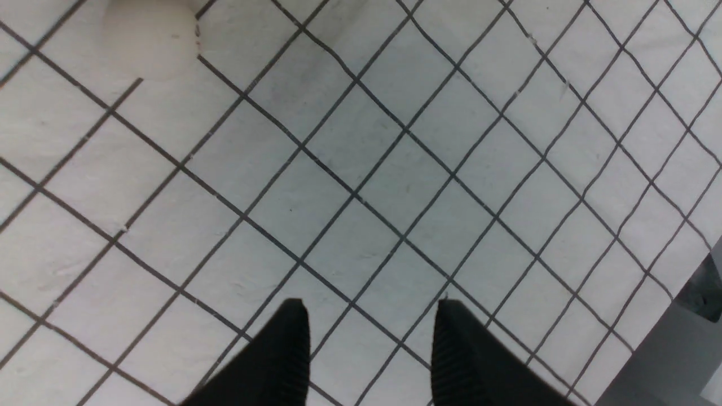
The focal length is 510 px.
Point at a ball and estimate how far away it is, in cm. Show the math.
Position in the image: (151, 41)
Endpoints: (103, 40), (199, 40)
Span in the image = 199 − 103 = 96 px
Real span ≈ 4.3 cm
Distance from the camera = focal length × real span / span in the image = 510 × 4.3 / 96 = 22.8 cm
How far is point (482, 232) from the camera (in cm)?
31.3
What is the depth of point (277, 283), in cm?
26.8
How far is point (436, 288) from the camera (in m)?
0.30
